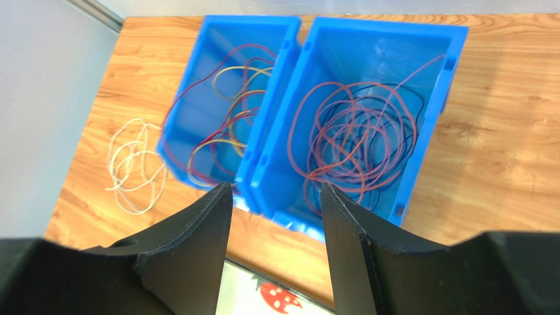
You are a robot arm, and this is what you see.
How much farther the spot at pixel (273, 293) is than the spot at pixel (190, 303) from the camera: 30.1 centimetres.
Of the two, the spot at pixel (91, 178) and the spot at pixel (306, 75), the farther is the spot at pixel (91, 178).
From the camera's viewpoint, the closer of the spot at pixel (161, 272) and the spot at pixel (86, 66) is the spot at pixel (161, 272).
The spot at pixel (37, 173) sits 65.8 centimetres from the camera.
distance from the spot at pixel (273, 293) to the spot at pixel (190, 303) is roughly 33.4 centimetres
